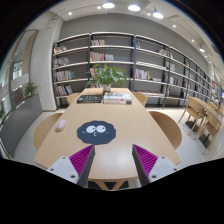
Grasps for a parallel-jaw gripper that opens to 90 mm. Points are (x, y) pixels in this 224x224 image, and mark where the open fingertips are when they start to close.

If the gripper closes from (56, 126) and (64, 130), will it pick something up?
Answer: Yes

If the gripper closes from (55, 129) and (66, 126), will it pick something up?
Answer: Yes

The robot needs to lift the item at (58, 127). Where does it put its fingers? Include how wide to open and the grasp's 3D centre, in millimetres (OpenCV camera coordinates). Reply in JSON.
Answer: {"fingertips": [[55, 128], [66, 126]], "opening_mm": 78, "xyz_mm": [-317, 98, 467]}

